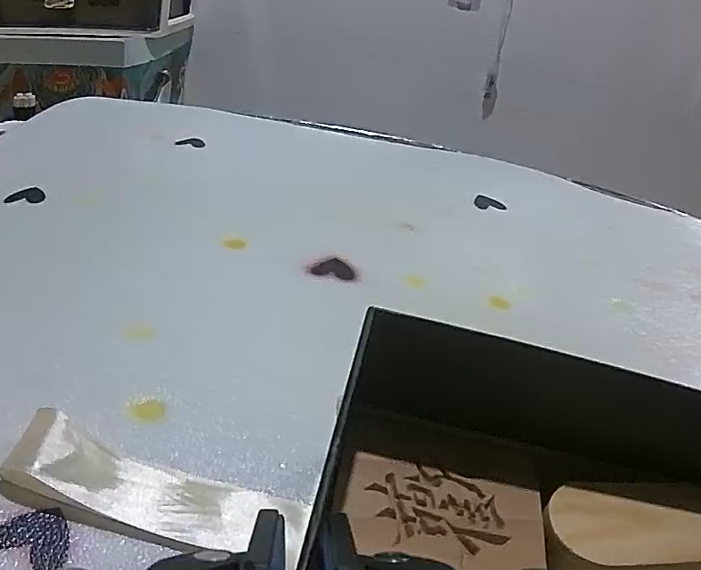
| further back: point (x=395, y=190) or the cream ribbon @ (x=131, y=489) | Point (x=395, y=190). |
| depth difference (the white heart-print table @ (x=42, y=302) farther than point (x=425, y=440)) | 0.071 m. |
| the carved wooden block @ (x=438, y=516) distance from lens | 0.210 m. |
